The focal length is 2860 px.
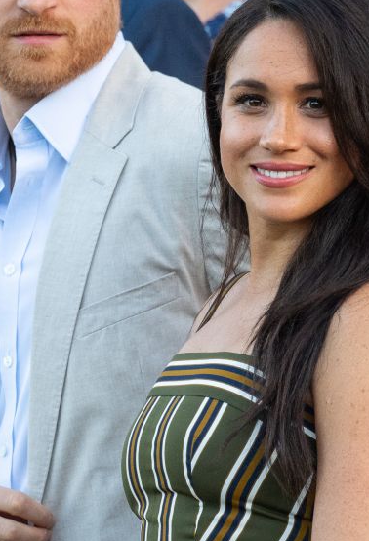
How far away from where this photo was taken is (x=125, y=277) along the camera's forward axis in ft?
15.9

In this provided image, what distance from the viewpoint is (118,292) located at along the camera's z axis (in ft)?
15.9

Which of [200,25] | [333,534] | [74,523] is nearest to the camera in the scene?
[333,534]

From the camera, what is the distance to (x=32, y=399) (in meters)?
4.81

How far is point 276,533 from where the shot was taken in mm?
4039

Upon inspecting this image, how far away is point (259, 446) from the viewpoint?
4.03 metres

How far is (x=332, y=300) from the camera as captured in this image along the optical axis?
13.4 ft

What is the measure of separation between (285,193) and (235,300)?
1.03 feet

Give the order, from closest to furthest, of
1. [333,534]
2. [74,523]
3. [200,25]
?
[333,534] → [74,523] → [200,25]

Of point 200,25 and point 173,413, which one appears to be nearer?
point 173,413

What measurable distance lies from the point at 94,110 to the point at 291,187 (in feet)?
3.06

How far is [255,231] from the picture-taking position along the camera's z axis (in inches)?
180

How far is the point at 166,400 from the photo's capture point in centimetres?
429

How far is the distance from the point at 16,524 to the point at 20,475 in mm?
234

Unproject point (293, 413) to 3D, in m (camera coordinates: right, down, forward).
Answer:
(0.15, 0.20, 3.96)

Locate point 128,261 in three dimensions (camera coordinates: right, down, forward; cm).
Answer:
(-10, -2, 487)

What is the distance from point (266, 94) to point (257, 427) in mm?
586

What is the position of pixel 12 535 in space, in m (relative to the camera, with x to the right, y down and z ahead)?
(-0.28, 0.43, 4.69)

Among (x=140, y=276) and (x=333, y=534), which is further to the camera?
(x=140, y=276)

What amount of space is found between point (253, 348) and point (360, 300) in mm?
240

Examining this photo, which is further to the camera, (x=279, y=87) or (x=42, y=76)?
(x=42, y=76)

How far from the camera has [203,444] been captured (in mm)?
4090

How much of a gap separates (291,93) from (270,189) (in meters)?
0.16
